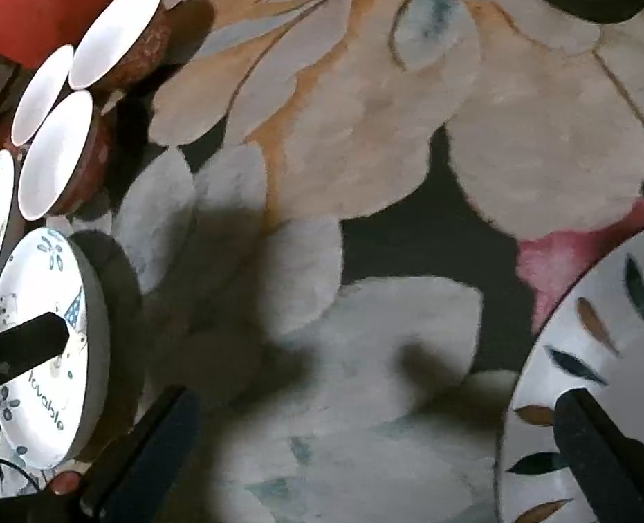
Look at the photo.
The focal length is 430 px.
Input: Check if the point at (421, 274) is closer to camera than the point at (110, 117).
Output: Yep
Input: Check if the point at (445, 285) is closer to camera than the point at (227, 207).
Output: Yep
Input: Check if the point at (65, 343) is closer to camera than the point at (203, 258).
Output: Yep
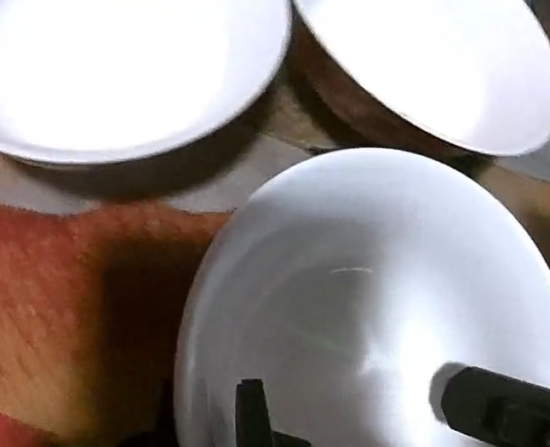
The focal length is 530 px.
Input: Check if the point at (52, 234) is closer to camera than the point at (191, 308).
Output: Nope
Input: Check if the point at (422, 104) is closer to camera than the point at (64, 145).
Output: Nope
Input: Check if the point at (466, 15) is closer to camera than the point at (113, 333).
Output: Nope
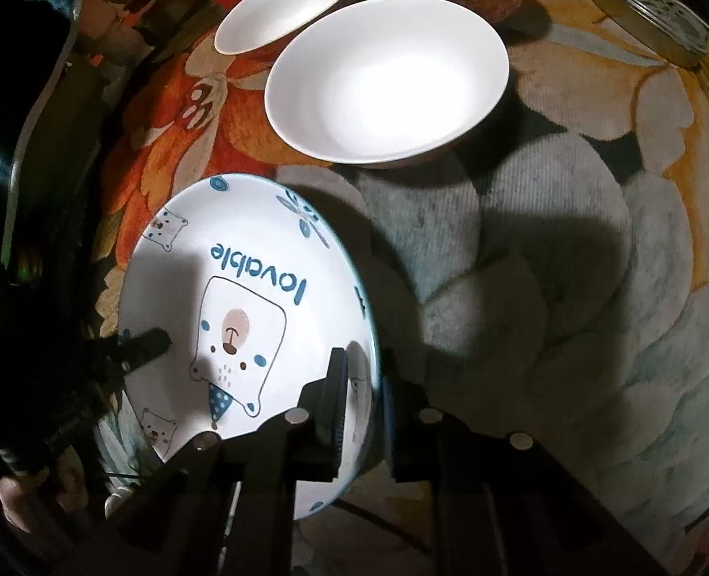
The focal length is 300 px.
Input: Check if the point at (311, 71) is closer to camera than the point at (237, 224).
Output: Yep
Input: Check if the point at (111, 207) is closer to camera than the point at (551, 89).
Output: Nope
